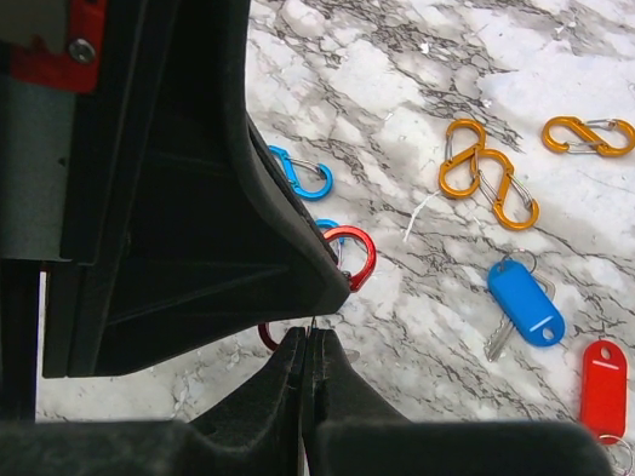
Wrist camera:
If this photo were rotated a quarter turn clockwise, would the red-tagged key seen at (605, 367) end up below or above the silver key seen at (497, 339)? below
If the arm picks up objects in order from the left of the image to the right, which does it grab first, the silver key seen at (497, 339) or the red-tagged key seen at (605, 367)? the silver key
